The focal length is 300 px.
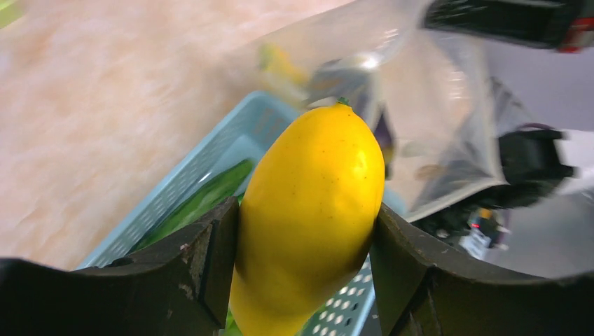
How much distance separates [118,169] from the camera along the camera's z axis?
0.309 meters

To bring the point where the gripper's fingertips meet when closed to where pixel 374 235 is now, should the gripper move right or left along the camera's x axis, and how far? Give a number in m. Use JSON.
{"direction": "right", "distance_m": 0.030}

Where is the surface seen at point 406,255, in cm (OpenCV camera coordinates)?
(3.0, 2.5, 8.8)

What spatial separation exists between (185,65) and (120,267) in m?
0.358

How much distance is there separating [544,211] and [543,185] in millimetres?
273

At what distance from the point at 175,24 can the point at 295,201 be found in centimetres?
37.9

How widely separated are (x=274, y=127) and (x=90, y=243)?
0.213 meters

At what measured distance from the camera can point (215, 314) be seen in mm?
106

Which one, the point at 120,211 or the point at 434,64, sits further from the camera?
the point at 120,211

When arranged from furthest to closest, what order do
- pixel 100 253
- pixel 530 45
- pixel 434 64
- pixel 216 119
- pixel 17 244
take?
pixel 216 119 > pixel 17 244 > pixel 434 64 > pixel 100 253 > pixel 530 45

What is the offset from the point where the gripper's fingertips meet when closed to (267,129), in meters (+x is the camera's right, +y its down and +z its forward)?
(-0.040, -0.063, 0.201)

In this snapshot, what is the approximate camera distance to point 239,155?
0.361 metres

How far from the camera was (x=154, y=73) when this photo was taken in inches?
14.10

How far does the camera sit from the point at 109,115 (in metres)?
0.323

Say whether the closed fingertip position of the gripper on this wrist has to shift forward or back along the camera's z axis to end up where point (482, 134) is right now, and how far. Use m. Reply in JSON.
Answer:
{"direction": "forward", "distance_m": 0.079}

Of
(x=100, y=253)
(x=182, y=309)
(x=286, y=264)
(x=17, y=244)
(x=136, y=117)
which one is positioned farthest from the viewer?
(x=136, y=117)

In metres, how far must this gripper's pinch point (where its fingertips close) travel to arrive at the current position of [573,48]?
0.184

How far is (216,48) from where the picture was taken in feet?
1.319

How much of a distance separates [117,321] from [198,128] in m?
0.322

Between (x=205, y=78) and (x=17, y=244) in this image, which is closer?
(x=17, y=244)

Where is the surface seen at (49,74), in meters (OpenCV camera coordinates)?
(-0.265, -0.098, 0.314)

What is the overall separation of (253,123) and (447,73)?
20.8 cm

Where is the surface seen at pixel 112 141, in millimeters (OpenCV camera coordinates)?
(-199, -28, 316)

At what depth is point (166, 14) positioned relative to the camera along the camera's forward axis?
39.1 centimetres

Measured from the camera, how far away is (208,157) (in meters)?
0.293

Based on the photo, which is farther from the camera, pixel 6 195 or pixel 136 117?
pixel 136 117

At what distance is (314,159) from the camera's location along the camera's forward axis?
0.363 ft
